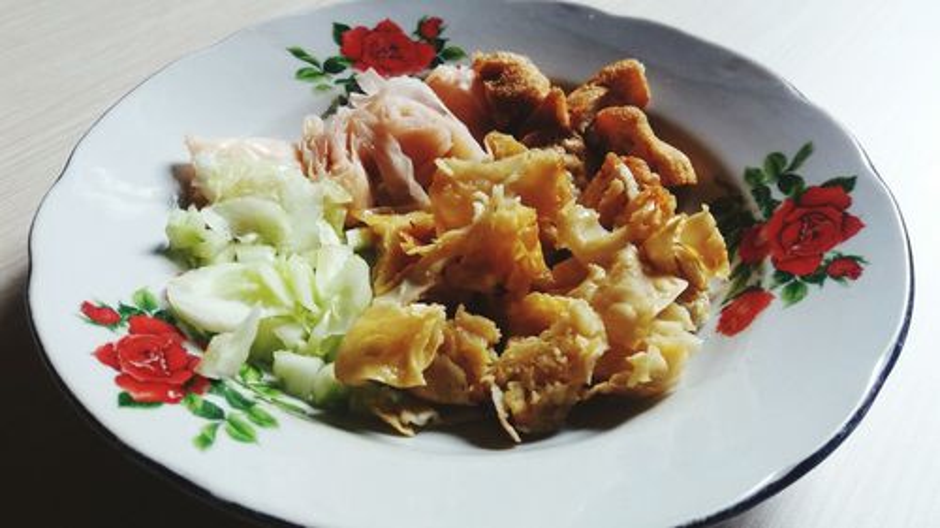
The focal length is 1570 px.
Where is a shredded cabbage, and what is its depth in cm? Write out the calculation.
Location: (267, 265)
Opposite edges: (228, 139), (311, 401)
Size in the image = √((311 − 228)² + (401 − 139)²) = 275 px
Physical size ≈ 7.5 cm
Distance from the camera = focal length × physical size ÷ size in the image = 1570 × 7.5 ÷ 275 = 42.8 cm
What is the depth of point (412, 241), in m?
0.44
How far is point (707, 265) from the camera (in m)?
0.43
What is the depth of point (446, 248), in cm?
42.8
